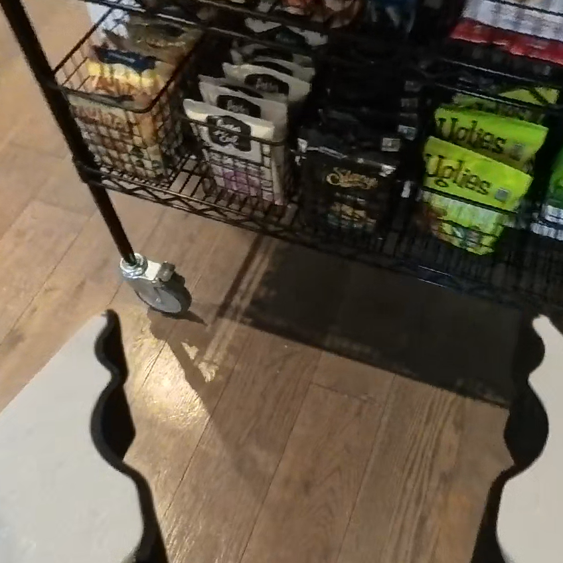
the depth at the spot at x=100, y=173 (m)? 0.910
I'd like the distance from the camera to the spot at x=178, y=229. In m, please. 1.382
What is the true 3D distance from the spot at x=356, y=465 to the spot at x=178, y=229 (m)? 0.727
